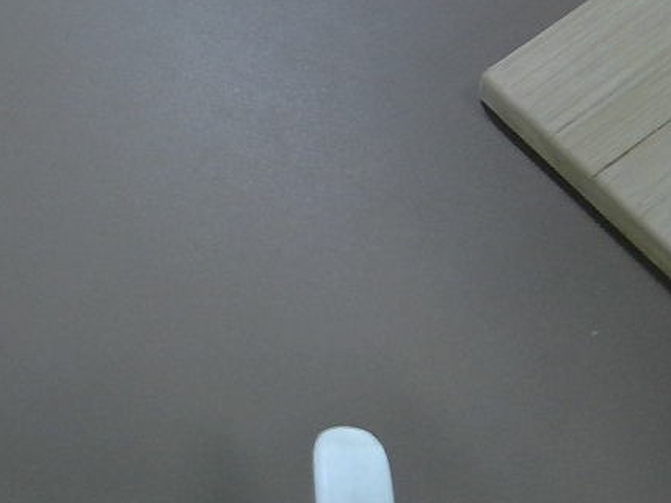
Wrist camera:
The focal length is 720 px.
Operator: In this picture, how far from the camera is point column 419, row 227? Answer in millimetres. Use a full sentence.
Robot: Point column 419, row 227 sits 294 millimetres from the camera.
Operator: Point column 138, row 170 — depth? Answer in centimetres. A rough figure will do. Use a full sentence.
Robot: The distance from the camera to point column 138, row 170 is 32 centimetres.
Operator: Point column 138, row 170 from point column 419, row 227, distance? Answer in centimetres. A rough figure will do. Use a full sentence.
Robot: The Euclidean distance from point column 138, row 170 to point column 419, row 227 measures 13 centimetres.
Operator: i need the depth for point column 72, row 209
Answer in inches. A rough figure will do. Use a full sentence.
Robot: Point column 72, row 209 has a depth from the camera of 12 inches.
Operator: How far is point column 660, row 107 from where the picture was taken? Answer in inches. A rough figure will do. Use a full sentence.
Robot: From the lens, point column 660, row 107 is about 11 inches away.
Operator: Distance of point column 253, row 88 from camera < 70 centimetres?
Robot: Yes.
